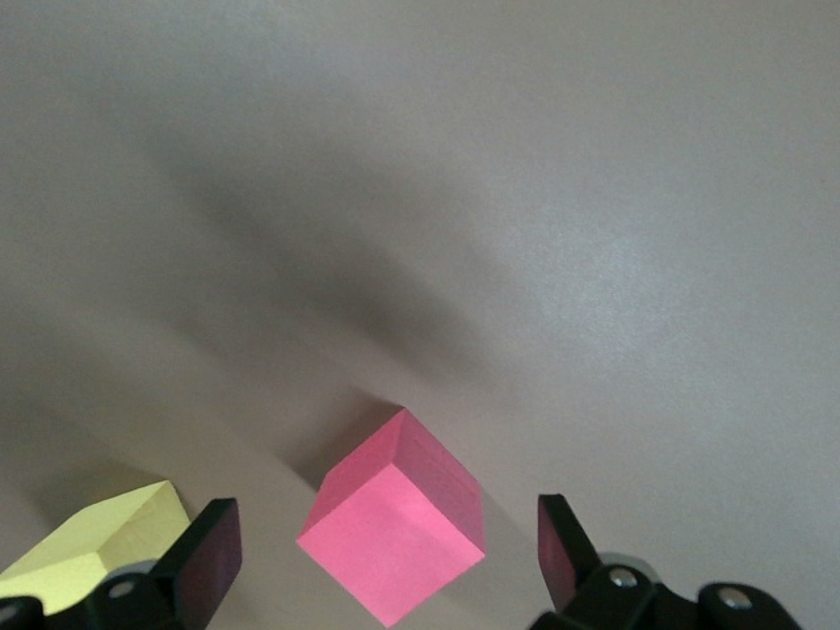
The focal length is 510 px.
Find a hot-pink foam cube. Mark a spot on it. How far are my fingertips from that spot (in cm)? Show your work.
Where the fingertips would meet: pixel (389, 501), depth ≈ 16.4 cm
Hot-pink foam cube: pixel (395, 532), depth ≈ 21.7 cm
Ahead = object depth - fingertip depth = 21.7 - 16.4 = 5.3 cm
Right of the fingertips ≈ -0.1 cm
Down from the fingertips ≈ 3.2 cm
Total distance = sqrt(ahead^2 + right^2 + down^2) = sqrt(5.3^2 + (-0.1)^2 + 3.2^2) = 6.2 cm
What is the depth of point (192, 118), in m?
0.245
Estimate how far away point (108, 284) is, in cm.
26.4
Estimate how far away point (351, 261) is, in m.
0.255
